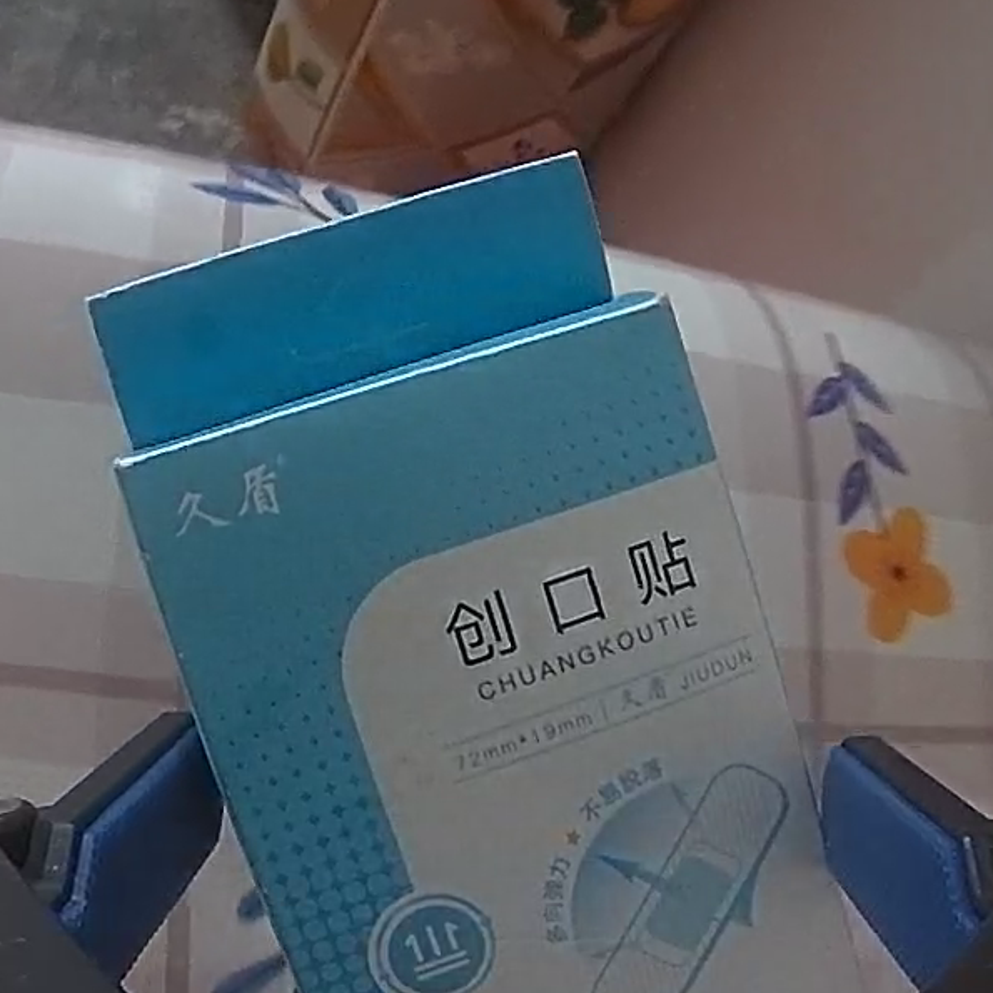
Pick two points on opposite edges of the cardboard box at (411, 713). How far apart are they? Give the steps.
Actual size ≈ 6.1 cm
Edges: (218, 772), (761, 609)
Apparent size = sqrt((761 - 218)^2 + (772 - 609)^2) = 567 px
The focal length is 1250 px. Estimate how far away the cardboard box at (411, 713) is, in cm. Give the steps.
Distance from the camera = focal length * actual size / apparent size = 1250 * 6.1 / 567 = 13.4 cm
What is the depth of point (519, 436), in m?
0.130
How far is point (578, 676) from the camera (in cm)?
12.8
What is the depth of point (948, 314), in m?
0.433
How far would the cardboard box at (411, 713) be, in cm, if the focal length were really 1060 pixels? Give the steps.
Distance from the camera = focal length * actual size / apparent size = 1060 * 6.1 / 567 = 11.4 cm
